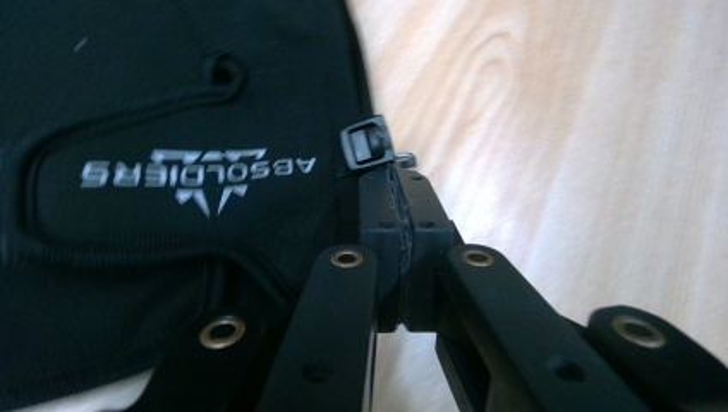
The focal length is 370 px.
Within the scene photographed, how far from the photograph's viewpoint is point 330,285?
68mm

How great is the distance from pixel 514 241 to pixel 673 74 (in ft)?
0.352

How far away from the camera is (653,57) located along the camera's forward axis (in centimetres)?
15.5

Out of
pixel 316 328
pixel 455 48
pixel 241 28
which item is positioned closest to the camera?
pixel 316 328

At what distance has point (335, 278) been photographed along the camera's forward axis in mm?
70

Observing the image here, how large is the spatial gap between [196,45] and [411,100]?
0.239ft

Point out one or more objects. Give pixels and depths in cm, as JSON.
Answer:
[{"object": "small plastic clip", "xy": [373, 145], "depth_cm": 10.6}, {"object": "top glove", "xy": [174, 103], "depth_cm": 10.6}]

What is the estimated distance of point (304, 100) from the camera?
116 mm

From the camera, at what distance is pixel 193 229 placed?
9.7 cm

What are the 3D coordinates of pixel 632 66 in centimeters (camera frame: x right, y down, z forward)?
(11.1, -5.8, 15.3)

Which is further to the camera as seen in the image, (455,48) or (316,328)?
(455,48)

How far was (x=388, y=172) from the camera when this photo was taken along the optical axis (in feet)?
0.353

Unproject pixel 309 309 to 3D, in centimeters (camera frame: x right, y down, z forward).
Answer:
(-0.9, 1.7, 6.2)

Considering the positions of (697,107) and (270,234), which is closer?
(270,234)

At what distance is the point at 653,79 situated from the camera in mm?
152

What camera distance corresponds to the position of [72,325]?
88 mm

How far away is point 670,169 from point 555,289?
70 millimetres

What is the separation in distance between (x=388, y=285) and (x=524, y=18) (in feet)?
0.435
